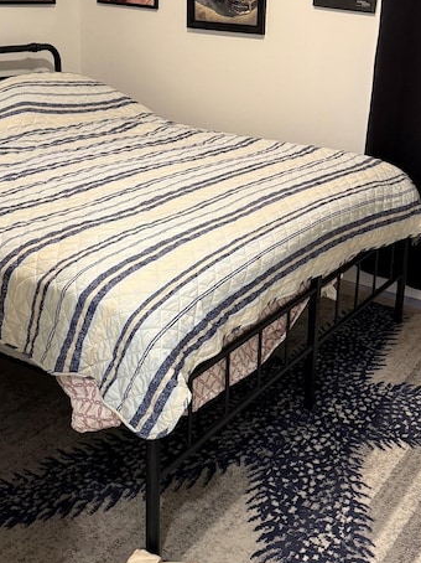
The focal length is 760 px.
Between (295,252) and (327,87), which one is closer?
(295,252)

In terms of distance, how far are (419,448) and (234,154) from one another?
1.39 m

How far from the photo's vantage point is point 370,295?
3120 millimetres

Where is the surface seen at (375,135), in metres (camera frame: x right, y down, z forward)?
(0.74, -0.66, 3.35)

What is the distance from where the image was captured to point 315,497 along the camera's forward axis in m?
2.29

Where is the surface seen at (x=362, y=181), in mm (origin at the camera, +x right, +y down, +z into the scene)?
(584, -384, 2873)

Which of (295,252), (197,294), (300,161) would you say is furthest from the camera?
(300,161)

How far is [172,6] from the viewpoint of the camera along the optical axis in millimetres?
3868

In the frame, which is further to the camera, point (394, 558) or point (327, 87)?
point (327, 87)

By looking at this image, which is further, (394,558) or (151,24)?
(151,24)

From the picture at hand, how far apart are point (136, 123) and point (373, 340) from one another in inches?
59.7

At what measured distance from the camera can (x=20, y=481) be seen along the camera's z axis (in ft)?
7.73

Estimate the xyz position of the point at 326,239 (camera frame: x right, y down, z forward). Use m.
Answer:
(0.39, -0.14, 2.55)

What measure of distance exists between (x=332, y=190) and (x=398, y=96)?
0.81 metres

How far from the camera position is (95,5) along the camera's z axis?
13.6 ft

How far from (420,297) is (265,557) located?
1.85 meters

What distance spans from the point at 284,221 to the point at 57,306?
31.2 inches

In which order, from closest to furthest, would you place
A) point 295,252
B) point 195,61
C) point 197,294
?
point 197,294, point 295,252, point 195,61

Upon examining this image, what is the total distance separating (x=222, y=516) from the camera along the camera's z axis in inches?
87.5

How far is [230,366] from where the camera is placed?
7.64 feet

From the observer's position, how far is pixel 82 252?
208 centimetres

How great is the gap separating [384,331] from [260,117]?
4.10 ft

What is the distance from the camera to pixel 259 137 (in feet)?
12.5
